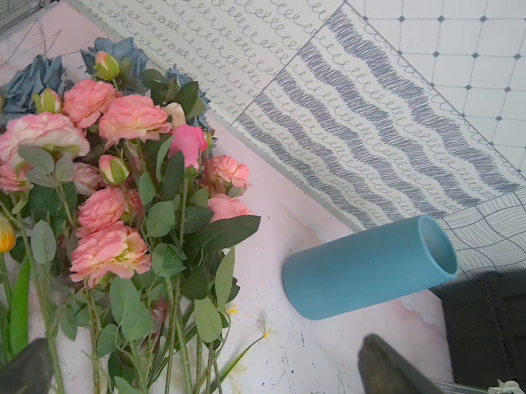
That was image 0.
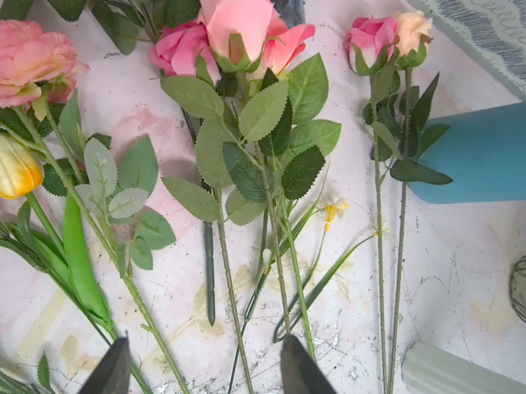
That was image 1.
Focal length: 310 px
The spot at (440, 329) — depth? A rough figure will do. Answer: 0.46m.
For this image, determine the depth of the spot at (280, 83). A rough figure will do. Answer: It's 0.22m away.
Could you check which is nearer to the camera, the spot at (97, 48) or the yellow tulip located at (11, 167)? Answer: The yellow tulip located at (11, 167) is the nearer one.
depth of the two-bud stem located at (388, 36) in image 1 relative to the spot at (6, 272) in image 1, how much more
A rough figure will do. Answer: Roughly 0.14m.
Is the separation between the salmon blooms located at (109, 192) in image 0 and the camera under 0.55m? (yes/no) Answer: yes
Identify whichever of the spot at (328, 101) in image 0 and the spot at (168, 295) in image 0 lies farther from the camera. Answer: The more distant is the spot at (328, 101) in image 0.
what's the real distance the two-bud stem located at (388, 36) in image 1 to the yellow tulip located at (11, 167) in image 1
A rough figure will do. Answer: Roughly 0.37m in a straight line.
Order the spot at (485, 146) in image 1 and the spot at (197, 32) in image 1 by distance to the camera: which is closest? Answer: The spot at (197, 32) in image 1 is the nearer one.
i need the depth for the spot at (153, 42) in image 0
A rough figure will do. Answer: Depth: 0.52m.
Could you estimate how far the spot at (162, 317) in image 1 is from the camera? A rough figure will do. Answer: The depth is 0.27m.
